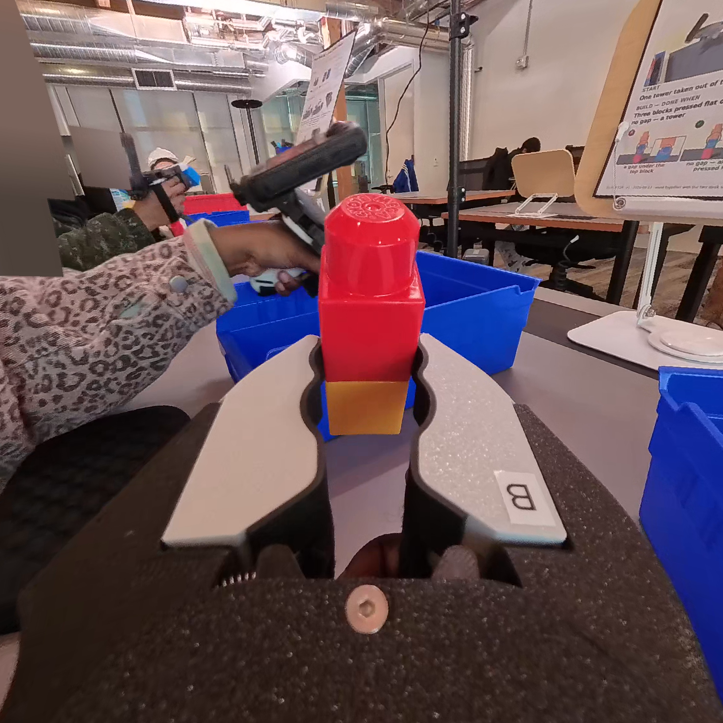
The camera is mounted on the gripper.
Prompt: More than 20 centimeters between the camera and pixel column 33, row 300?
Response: yes

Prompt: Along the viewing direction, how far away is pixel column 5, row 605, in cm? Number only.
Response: 19.5

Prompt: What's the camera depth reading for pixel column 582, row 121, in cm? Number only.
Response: 404.8

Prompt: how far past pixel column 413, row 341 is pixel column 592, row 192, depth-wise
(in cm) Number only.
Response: 31.5

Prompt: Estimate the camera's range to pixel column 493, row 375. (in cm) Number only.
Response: 39.1

